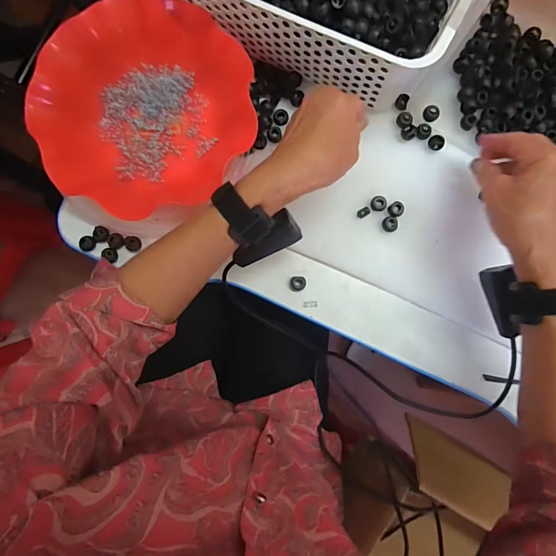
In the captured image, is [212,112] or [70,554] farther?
[212,112]

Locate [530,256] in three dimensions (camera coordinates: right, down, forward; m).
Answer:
(0.210, -0.018, 0.309)

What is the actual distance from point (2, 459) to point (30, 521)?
0.133ft

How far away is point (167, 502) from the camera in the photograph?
0.893 feet

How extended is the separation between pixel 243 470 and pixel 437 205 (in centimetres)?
35.7

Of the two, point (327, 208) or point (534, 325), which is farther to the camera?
point (327, 208)

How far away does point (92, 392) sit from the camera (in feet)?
0.853

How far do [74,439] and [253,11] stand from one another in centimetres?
39.4

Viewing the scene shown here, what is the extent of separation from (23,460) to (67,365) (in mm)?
73

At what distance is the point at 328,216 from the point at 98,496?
13.02 inches

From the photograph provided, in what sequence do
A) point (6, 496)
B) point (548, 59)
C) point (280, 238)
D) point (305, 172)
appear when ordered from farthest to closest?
point (548, 59)
point (280, 238)
point (305, 172)
point (6, 496)

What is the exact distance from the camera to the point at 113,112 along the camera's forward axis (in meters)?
0.434

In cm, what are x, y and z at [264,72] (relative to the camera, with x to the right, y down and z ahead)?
(-1.5, -24.1, 43.4)

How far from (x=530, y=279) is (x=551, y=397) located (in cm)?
9.7

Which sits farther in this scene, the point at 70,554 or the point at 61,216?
the point at 61,216

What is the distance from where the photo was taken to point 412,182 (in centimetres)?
43.2

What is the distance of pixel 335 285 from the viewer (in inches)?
17.13

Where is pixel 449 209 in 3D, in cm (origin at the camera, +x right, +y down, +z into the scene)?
(20.1, -8.0, 43.3)

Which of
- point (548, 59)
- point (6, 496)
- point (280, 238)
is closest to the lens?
point (6, 496)

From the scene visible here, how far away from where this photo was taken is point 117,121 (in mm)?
435

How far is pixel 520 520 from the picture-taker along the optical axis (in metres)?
0.309

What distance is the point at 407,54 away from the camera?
36.6cm

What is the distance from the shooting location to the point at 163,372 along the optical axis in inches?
21.04
